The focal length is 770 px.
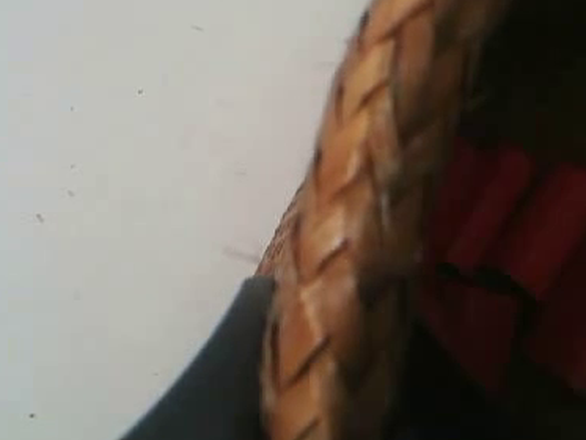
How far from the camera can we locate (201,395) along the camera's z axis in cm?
8.6

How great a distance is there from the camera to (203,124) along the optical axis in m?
0.320

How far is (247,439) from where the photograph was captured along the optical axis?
7.8 centimetres

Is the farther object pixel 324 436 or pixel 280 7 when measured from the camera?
pixel 280 7

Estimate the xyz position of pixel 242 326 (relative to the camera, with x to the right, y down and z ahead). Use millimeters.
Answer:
(-6, 13, 101)

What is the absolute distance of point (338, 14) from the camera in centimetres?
33.3

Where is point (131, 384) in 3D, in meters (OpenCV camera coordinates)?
(-0.063, 0.063, 0.314)

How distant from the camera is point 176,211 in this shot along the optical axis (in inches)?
12.51

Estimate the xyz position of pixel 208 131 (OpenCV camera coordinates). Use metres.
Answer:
(-0.035, -0.037, 0.320)

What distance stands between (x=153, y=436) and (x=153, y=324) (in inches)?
9.53

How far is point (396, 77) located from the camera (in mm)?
66

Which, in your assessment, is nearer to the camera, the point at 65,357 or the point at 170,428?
the point at 170,428

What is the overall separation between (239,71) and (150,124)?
44 mm

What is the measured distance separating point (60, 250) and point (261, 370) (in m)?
0.233

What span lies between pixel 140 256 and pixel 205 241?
2.6 centimetres

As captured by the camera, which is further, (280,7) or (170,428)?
(280,7)

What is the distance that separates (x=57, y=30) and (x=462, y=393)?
26.3 cm

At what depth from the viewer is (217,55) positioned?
32.1 centimetres

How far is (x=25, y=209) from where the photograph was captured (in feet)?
0.993

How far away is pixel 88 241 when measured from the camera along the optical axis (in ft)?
1.016
